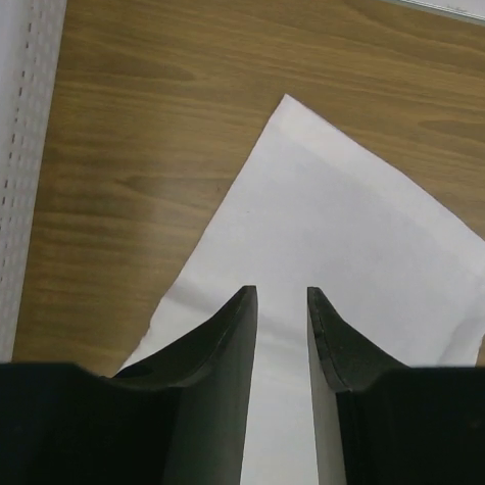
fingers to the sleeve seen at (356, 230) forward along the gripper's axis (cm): 9.5
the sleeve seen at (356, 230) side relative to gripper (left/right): right
